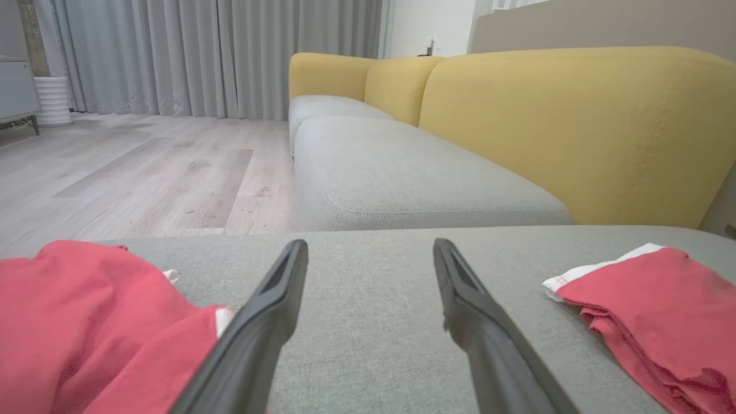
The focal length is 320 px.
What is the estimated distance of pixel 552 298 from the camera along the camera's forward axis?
0.886 feet

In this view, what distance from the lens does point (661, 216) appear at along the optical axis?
2.078 feet

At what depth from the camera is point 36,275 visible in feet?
0.58

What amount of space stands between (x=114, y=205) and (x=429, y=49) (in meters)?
2.02

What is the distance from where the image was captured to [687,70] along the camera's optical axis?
56.3 cm

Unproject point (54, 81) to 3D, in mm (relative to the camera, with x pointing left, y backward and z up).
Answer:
(2250, -2212, 906)

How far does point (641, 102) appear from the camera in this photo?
23.68 inches

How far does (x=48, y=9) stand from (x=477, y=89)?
361.6 cm

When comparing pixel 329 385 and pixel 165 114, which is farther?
pixel 165 114

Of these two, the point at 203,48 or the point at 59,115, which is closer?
the point at 59,115

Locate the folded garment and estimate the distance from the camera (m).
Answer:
(667, 315), 0.210 m

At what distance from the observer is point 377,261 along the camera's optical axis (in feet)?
1.04

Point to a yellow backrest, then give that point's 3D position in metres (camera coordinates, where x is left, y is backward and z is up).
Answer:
(590, 128), at (-0.490, -0.692, 0.173)

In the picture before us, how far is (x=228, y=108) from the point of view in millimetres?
3245

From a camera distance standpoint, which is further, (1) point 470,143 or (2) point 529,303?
(1) point 470,143

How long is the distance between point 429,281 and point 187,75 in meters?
3.53

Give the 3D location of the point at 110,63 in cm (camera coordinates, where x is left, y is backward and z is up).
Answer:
(233.4, -285.2, 130.6)

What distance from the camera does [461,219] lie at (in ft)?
1.93

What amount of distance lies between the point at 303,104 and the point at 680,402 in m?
2.04
